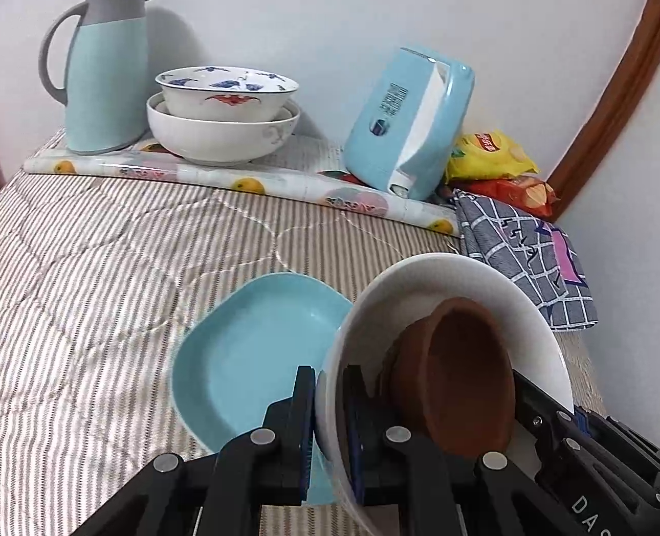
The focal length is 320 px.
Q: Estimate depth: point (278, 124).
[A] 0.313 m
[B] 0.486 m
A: [A]
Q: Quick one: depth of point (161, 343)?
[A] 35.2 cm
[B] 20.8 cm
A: [B]
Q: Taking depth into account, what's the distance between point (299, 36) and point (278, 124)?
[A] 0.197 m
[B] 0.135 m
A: [A]
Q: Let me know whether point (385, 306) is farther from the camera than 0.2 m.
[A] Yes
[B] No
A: [B]
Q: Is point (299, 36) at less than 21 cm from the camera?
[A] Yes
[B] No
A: [B]
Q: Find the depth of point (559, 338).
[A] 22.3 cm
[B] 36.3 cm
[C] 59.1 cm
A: [B]
